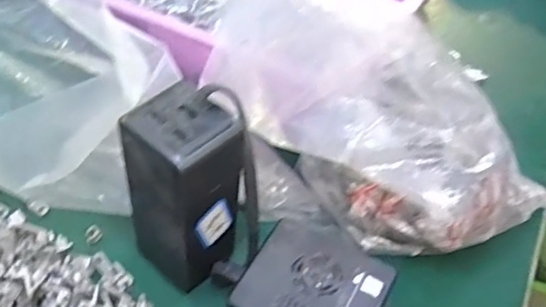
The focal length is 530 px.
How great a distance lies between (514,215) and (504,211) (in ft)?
0.05

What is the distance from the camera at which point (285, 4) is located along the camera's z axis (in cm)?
39.8

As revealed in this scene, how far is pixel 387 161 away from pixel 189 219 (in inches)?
4.96

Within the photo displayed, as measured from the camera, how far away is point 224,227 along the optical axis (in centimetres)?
33.3

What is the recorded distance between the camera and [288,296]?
308mm

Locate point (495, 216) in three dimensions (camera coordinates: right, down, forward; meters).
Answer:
(0.140, 0.043, 0.384)

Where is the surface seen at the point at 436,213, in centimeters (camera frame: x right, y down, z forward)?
(9.7, 3.9, 35.4)

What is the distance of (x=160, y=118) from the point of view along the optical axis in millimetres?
281

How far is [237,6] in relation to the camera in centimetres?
40.0

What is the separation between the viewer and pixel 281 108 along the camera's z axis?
37.9 cm

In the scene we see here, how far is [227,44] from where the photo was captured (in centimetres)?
39.9

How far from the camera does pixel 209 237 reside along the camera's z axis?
325 mm

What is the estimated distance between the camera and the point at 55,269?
13.37 inches

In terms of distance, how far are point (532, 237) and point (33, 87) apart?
375 millimetres

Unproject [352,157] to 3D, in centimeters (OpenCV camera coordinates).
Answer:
(4.4, 0.4, 33.4)
